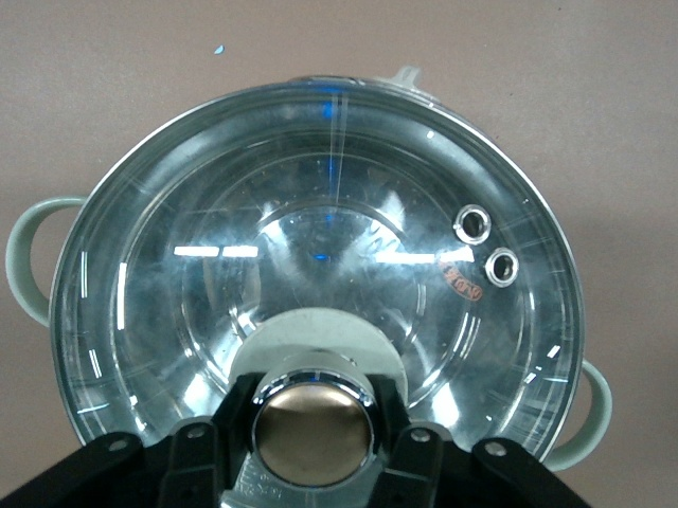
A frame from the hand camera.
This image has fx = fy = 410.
Quick one: depth of the lid located at (318, 254)? Answer in mm. Answer: Approx. 217 millimetres
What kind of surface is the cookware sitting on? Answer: It is sitting on a plain brownish surface.
depth from camera for the surface at (506, 76)
Answer in mm. Answer: Approx. 285 millimetres
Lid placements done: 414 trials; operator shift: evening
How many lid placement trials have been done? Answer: 414 trials
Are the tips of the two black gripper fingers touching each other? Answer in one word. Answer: No
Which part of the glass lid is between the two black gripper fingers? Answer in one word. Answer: Knob
